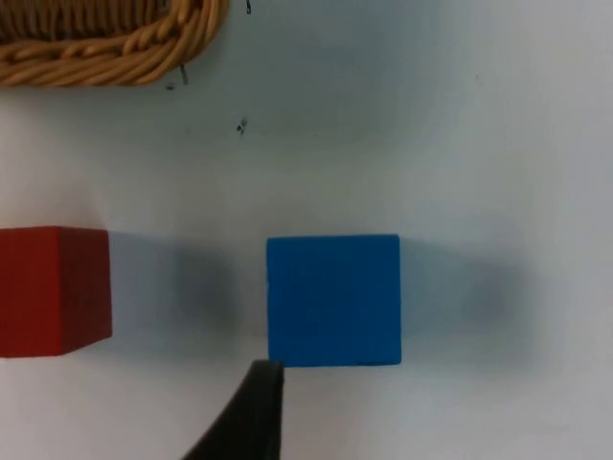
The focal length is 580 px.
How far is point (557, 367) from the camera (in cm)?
26.1
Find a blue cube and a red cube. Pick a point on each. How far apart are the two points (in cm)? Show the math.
Blue cube: pixel (332, 285), depth ≈ 21.7 cm
Red cube: pixel (54, 267), depth ≈ 22.1 cm
Gap across the image ≈ 10.5 cm
Depth gap = 22.1 - 21.7 = 0.4 cm
Straight-line distance = √(gap across the image² + depth gap²) = √(10.5² + 0.4²) = 10.5 cm
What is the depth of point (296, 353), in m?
0.22
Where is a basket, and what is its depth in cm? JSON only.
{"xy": [135, 55], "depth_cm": 20.4}
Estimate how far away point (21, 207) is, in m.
0.27
